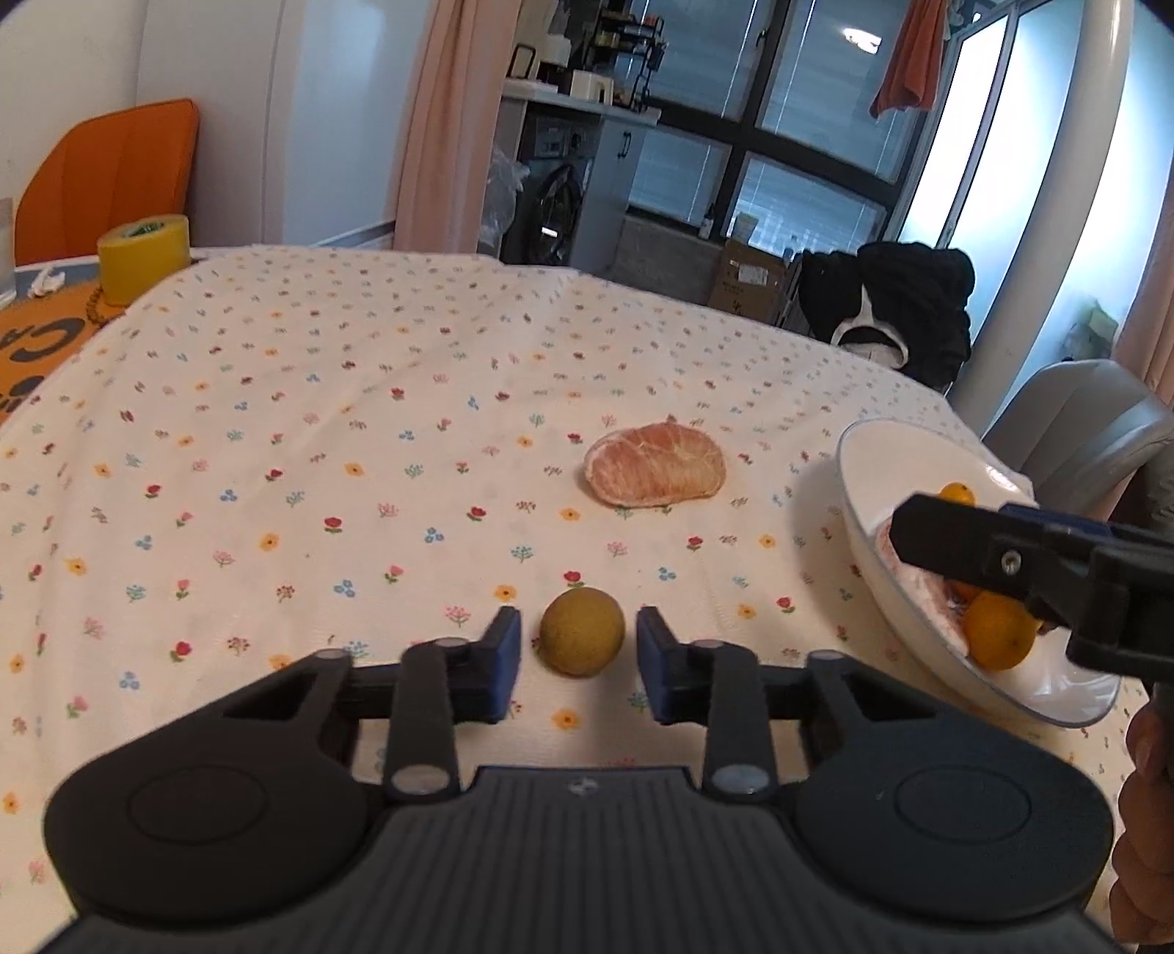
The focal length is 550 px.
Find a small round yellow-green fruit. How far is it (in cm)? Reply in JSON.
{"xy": [580, 630], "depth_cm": 15.5}
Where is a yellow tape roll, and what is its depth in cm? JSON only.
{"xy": [140, 253], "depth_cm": 26.6}
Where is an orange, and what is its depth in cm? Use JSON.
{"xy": [996, 624], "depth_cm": 17.7}
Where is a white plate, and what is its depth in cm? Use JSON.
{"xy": [886, 461], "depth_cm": 26.6}
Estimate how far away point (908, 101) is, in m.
1.307
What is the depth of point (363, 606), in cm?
16.2
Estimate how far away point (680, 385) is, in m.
0.328
